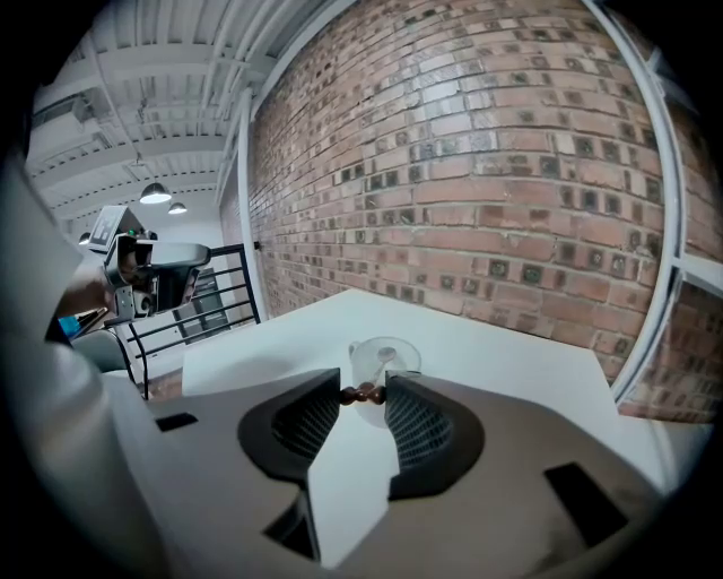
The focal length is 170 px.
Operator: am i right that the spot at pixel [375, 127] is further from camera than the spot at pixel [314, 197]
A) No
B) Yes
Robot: A
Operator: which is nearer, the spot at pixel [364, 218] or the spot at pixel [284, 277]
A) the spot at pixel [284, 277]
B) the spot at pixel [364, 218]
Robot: B
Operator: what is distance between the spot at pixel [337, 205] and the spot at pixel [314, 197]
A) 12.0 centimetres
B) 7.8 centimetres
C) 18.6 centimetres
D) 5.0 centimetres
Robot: C
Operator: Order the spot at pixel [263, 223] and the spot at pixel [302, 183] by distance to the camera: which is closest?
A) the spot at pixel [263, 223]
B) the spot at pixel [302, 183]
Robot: B
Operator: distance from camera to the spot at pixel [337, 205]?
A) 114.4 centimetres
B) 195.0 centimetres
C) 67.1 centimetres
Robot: C
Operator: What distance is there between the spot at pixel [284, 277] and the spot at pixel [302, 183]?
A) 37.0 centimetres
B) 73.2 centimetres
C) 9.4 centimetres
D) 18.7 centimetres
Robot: B
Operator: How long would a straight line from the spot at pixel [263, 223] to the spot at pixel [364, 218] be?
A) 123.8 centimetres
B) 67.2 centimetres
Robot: A
